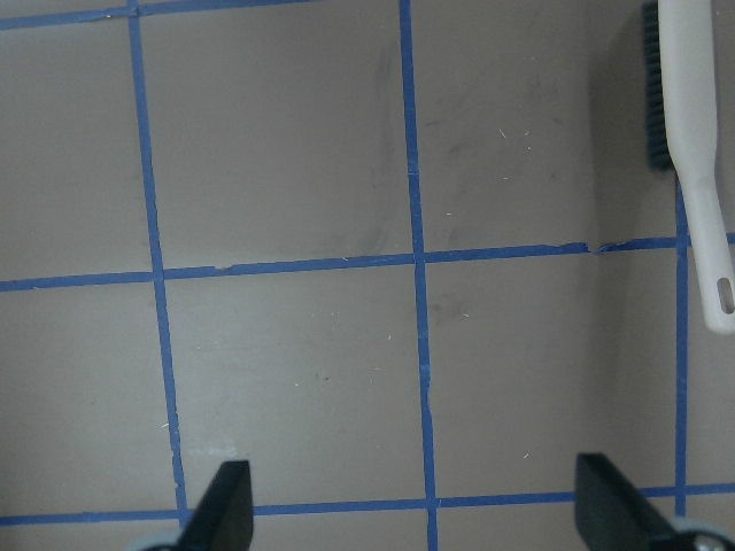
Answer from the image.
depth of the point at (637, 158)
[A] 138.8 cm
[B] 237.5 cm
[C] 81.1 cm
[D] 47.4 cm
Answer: [D] 47.4 cm
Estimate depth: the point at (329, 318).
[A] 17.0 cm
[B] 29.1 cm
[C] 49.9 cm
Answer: [C] 49.9 cm
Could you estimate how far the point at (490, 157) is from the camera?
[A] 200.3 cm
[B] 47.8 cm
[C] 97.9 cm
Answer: [B] 47.8 cm
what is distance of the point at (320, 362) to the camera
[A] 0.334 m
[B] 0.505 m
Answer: [B] 0.505 m
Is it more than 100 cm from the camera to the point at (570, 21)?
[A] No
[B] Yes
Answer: [A] No
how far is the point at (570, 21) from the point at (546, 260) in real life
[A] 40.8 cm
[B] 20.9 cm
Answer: [B] 20.9 cm
